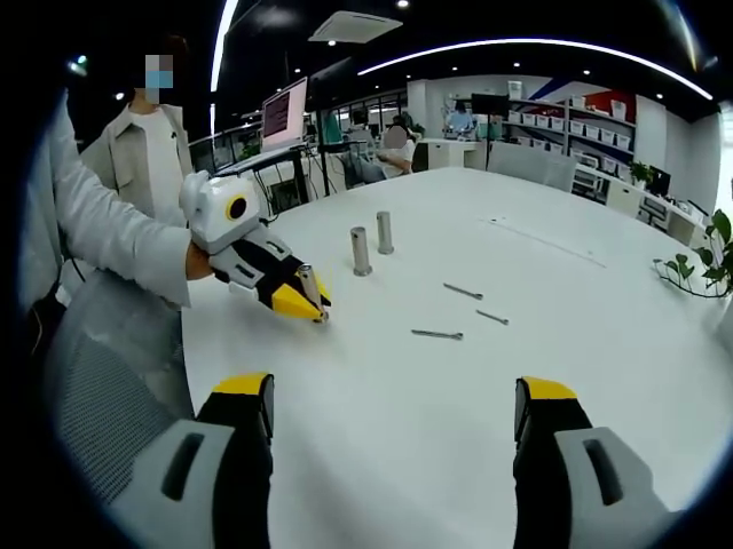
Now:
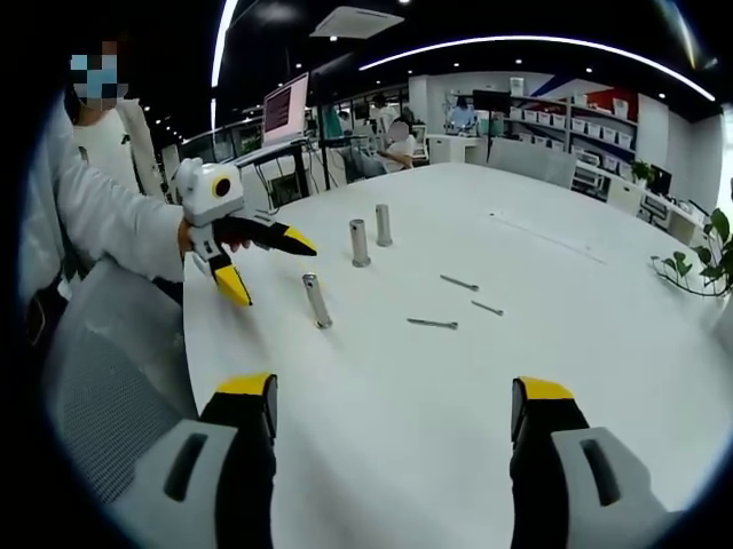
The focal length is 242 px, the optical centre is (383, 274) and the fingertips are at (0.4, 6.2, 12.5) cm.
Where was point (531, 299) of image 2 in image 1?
[535, 306]
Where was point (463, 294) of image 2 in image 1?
[467, 303]
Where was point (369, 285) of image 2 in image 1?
[371, 294]
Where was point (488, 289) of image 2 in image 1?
[491, 297]
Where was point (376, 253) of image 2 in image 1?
[377, 261]
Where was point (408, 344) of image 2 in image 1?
[411, 355]
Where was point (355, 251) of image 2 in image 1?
[356, 259]
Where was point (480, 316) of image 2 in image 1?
[484, 325]
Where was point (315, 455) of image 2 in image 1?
[314, 457]
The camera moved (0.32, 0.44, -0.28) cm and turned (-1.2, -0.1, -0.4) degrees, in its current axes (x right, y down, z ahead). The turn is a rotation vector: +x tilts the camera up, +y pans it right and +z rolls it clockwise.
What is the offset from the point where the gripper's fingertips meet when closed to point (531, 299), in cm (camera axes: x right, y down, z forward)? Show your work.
Same point in image 1: (535, 306)
Lens distortion: too large to triangulate
Depth by eye ≈ 25.5 cm
Right of the camera ≈ 18.2 cm
Down from the camera ≈ 3.0 cm
From the fingertips = (right, down, depth) - fingertips = (18.2, 3.0, 25.5) - (0.4, 6.2, 12.5) = (17.8, -3.2, 13.0) cm
If I closed now, would that point be between the fingertips? no
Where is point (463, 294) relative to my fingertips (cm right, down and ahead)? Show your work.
Same point in image 1: (467, 303)
Lens distortion: small
Without the rotation = (467, 303) rotated by (1.2, 0.1, 0.4) degrees = (467, 298)
Disparity in x = 467 - 463 = 4 px, too small to triangulate
Depth by eye ≈ 27.5 cm
Right of the camera ≈ 9.5 cm
Down from the camera ≈ 2.3 cm
From the fingertips = (right, down, depth) - fingertips = (9.5, 2.3, 27.5) - (0.4, 6.2, 12.5) = (9.1, -3.9, 15.0) cm
If I closed now, would that point be between the fingertips? no
